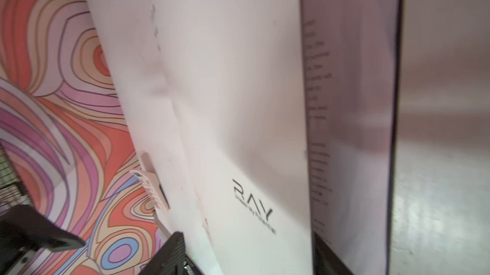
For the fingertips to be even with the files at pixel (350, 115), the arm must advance 4.9 cm.
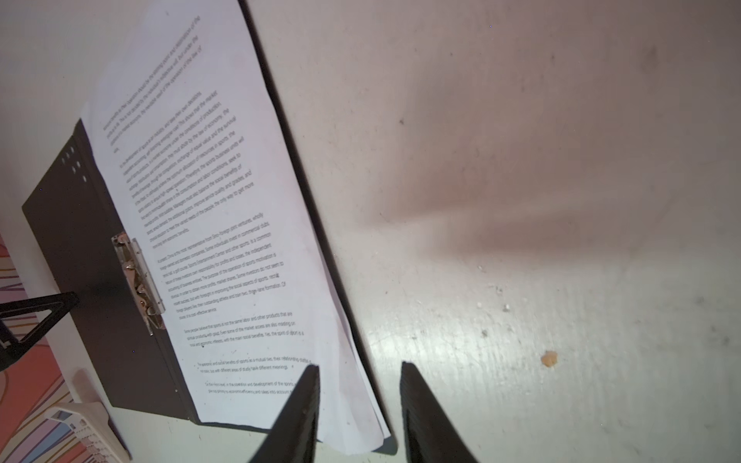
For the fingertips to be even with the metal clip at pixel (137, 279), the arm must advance 15.9 cm.
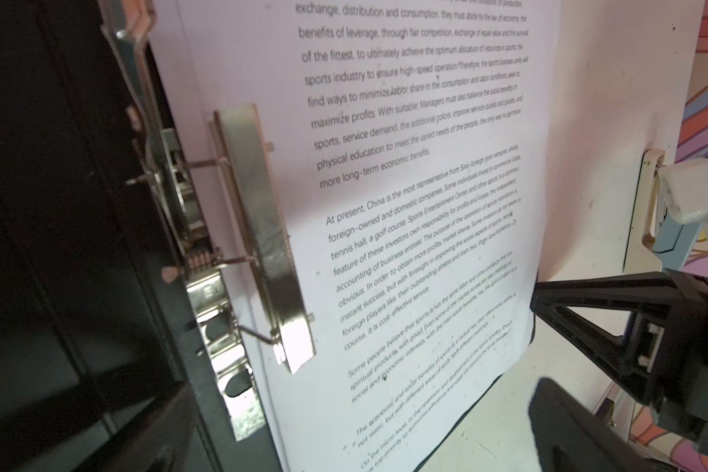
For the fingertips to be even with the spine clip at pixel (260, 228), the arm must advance 2.5 cm.
